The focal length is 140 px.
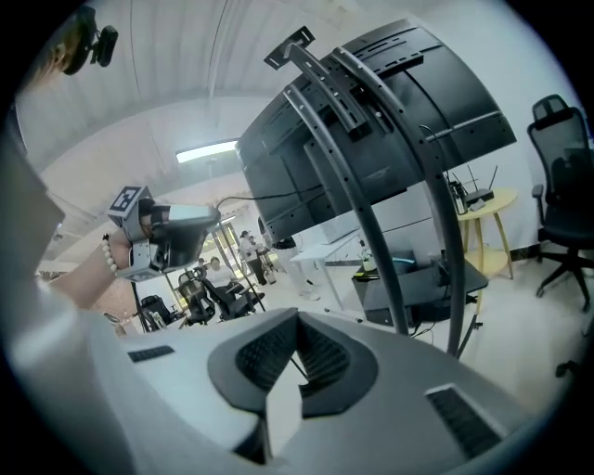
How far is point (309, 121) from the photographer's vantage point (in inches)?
14.07

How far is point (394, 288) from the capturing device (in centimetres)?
36.5

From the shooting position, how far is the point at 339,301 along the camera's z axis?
4.353 ft

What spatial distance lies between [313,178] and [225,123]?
7.083 ft

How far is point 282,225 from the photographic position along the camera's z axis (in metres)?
0.654

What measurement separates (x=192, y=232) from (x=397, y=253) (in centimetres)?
137.8

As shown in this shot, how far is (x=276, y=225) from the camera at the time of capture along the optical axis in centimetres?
68.0

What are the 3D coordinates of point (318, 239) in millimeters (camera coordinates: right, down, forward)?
(235, 45, 1430)

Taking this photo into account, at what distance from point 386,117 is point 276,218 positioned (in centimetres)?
59.4

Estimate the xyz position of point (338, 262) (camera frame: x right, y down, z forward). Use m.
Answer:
(0.828, 0.521, 2.652)

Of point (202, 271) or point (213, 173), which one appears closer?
point (202, 271)

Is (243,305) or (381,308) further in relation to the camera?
(243,305)

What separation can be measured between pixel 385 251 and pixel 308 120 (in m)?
0.457

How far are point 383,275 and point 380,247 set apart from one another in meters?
0.089

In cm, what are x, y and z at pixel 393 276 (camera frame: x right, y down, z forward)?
(29.5, 12.2, 36.4)

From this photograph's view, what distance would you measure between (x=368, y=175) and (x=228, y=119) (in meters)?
2.288

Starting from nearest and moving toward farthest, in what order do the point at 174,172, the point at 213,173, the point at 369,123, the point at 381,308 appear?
the point at 369,123 < the point at 381,308 < the point at 174,172 < the point at 213,173

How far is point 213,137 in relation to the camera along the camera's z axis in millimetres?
1788

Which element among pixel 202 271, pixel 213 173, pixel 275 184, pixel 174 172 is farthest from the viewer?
pixel 213 173

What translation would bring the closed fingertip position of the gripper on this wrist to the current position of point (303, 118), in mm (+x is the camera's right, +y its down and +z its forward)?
(32, -424, 261)

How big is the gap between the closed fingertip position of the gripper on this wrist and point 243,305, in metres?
1.810

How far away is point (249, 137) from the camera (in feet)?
2.240

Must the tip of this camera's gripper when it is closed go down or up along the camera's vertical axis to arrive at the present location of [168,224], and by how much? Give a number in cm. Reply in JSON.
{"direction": "up", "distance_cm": 6.9}

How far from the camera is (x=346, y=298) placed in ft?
5.381

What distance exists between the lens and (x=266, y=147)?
522mm

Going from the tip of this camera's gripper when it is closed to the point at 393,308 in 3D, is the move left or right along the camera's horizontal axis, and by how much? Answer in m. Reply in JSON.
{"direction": "right", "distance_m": 0.324}

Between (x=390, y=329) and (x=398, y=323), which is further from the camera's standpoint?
(x=390, y=329)
